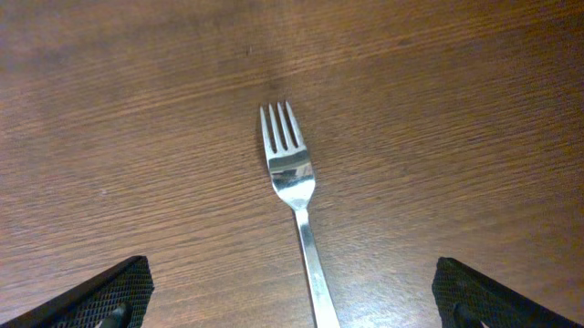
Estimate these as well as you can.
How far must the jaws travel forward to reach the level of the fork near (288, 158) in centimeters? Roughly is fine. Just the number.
9

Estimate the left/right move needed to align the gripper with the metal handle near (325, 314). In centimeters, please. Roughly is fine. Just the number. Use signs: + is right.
2

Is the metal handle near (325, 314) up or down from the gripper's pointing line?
down

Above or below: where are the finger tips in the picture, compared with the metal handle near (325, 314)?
above

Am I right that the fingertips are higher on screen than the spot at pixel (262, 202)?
no

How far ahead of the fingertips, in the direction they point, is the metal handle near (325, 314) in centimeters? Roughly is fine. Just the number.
6

